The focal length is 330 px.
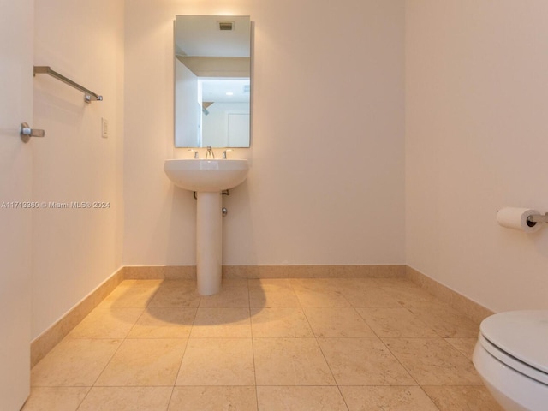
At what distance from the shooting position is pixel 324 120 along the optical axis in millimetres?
2373

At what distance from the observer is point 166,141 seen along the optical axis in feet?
7.58

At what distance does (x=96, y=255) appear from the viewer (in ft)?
6.20

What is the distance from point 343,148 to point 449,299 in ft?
3.92

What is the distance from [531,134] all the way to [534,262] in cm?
52

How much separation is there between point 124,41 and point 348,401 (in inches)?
98.1

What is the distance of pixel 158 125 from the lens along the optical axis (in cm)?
230

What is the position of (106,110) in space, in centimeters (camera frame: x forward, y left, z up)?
(201, 103, 59)

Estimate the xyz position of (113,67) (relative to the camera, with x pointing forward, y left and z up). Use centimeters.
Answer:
(212, 104, 90)

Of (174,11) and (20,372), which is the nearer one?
(20,372)

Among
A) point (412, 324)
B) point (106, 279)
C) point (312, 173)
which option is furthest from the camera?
point (312, 173)

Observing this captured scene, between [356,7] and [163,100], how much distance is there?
5.06 feet

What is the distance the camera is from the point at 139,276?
7.57ft

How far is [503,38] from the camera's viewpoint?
4.85ft

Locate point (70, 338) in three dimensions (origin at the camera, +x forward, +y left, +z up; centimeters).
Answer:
(147, 92, -60)

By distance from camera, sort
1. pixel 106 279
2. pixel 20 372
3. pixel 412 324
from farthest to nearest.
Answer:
pixel 106 279 → pixel 412 324 → pixel 20 372

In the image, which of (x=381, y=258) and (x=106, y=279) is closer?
(x=106, y=279)

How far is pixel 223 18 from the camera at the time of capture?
2.29m

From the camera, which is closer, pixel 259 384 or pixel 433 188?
pixel 259 384

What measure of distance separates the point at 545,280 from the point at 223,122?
6.44 ft

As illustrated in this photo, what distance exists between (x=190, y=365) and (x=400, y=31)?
2536 mm

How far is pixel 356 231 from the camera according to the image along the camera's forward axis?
2412 millimetres

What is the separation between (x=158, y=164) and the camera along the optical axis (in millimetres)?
2309
